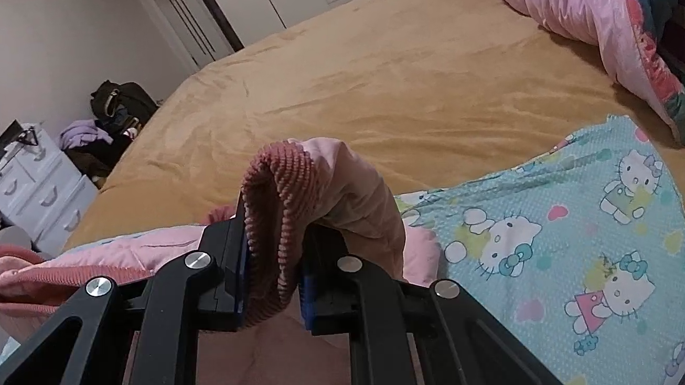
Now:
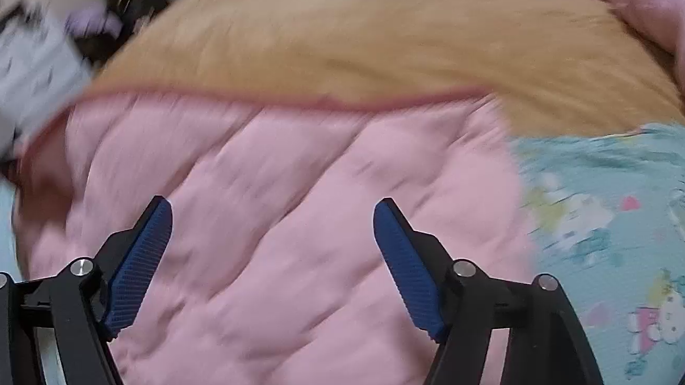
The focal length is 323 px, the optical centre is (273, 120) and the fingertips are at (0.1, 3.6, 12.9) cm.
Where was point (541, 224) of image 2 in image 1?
[468, 253]
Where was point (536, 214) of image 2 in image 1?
[463, 246]
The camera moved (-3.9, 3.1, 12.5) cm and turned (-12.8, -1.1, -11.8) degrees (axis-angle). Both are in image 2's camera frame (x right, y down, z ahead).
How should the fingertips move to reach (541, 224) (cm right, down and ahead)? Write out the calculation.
Match in image 1: (468, 253)
Lens distortion: too large to triangulate
Depth ≈ 20.9 cm
Right of the camera ≈ 24.8 cm
Down from the camera ≈ 9.7 cm
From the fingertips = (right, down, depth) - fingertips = (24.8, 9.7, 20.9) - (0.1, 3.6, 12.9) = (24.7, 6.1, 8.0) cm
Between the fingers? no
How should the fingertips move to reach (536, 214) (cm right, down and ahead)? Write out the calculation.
Match in image 1: (463, 246)
Lens distortion: too large to triangulate
Depth ≈ 21.8 cm
Right of the camera ≈ 24.8 cm
Down from the camera ≈ 8.9 cm
From the fingertips = (right, down, depth) - fingertips = (24.8, 8.9, 21.8) - (0.1, 3.6, 12.9) = (24.7, 5.3, 8.9) cm
Between the fingers? no
